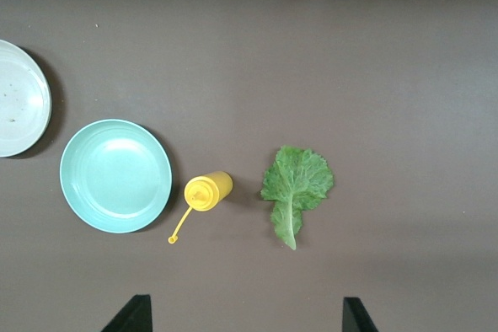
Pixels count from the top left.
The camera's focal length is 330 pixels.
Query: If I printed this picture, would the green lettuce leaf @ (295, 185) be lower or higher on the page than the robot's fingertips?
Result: In the picture, the green lettuce leaf @ (295, 185) appears higher than the robot's fingertips.
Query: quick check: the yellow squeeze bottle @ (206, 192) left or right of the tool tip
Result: For the yellow squeeze bottle @ (206, 192), it's left.
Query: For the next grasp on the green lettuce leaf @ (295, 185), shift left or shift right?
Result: Right!
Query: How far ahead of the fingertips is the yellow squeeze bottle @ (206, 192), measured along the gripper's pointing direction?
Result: 27.2 centimeters more.
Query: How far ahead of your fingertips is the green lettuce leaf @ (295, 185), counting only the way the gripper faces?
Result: The green lettuce leaf @ (295, 185) is 39.6 centimeters ahead.
